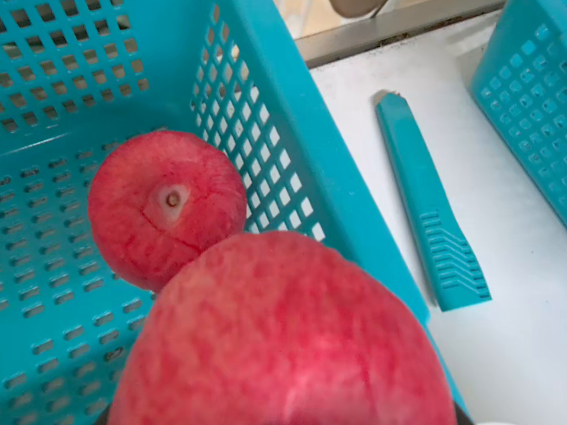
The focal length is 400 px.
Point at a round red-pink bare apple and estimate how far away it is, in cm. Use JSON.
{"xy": [284, 384], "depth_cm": 6.1}
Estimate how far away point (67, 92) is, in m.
0.215
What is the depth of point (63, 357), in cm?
19.8
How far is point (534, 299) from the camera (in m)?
0.251
